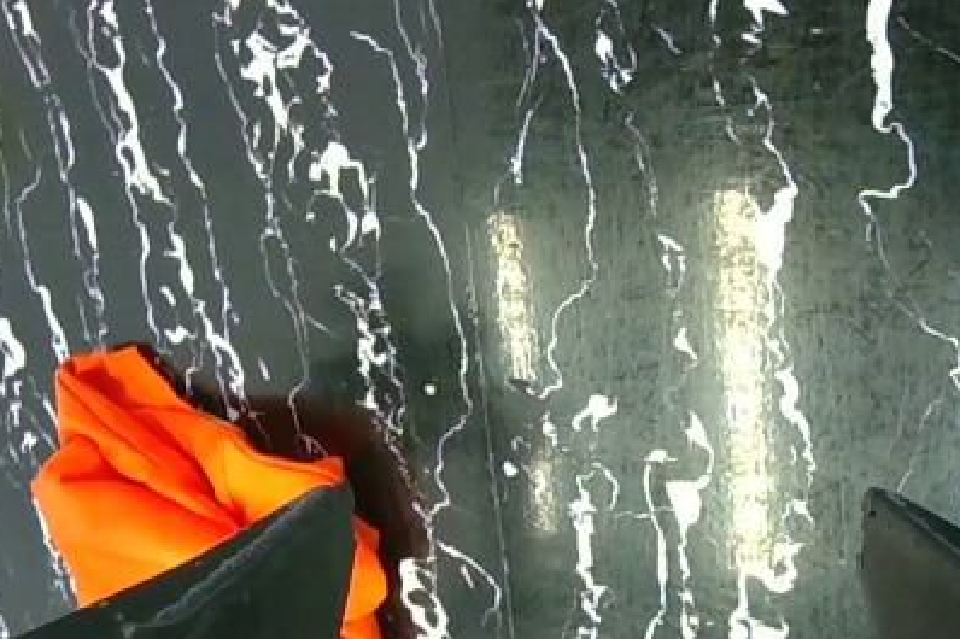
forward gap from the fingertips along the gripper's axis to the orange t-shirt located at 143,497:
178 mm.
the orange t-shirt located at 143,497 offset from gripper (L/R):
229 mm to the left.
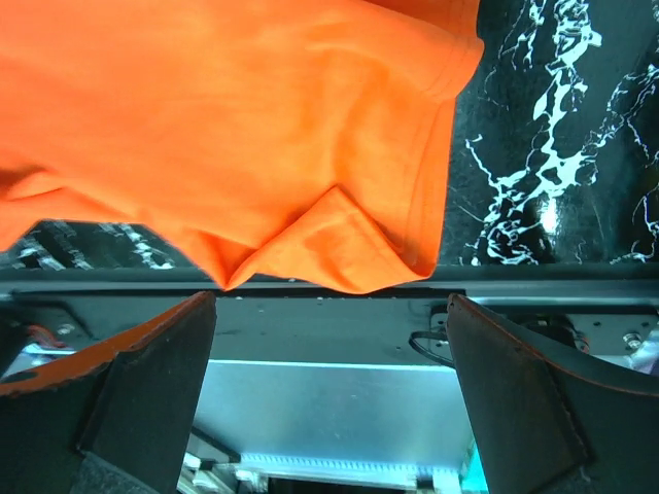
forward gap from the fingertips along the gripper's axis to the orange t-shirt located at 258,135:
147 mm.
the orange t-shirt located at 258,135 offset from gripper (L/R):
46 mm to the left.
